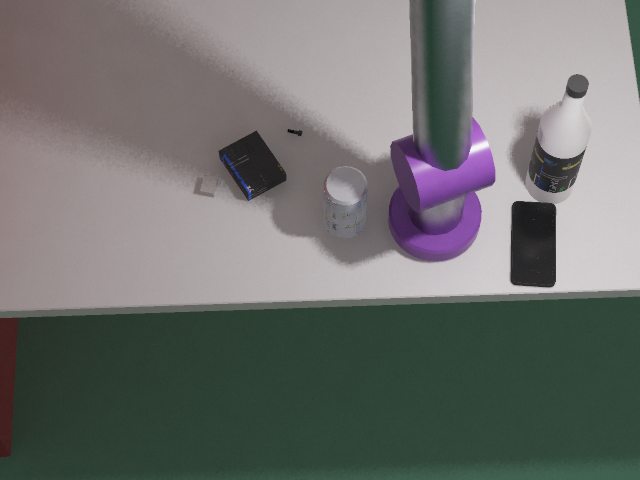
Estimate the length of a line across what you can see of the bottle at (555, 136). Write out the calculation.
True span ≈ 7.4 cm
Edge pixels: (537, 132), (586, 145)
Span in the image = √((586 − 537)² + (145 − 132)²) = 51 px
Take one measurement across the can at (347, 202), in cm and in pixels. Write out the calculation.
True span ≈ 6.3 cm
Edge pixels: (324, 202), (366, 202)
Span in the image = 366 − 324 = 42 px
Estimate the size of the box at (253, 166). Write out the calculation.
True span ≈ 9.5 cm
Edge pixels: (236, 141), (268, 189)
Span in the image = √((268 − 236)² + (189 − 141)²) = 58 px
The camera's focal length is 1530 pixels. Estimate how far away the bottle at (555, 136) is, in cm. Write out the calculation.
Distance = focal length × true span / span in the image = 1530 × 7.4 / 51 = 222.0 cm
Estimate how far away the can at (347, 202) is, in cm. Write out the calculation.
Distance = focal length × true span / span in the image = 1530 × 6.3 / 42 = 229.5 cm
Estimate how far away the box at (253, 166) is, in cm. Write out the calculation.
Distance = focal length × true span / span in the image = 1530 × 9.5 / 58 = 250.6 cm
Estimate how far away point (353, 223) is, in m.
2.333
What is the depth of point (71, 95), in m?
2.492
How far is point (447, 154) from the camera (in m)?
2.139
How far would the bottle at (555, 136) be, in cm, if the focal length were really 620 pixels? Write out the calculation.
Distance = focal length × true span / span in the image = 620 × 7.4 / 51 = 90.0 cm
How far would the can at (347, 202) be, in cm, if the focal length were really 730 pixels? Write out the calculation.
Distance = focal length × true span / span in the image = 730 × 6.3 / 42 = 109.5 cm
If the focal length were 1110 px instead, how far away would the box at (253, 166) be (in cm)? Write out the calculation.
Distance = focal length × true span / span in the image = 1110 × 9.5 / 58 = 181.8 cm
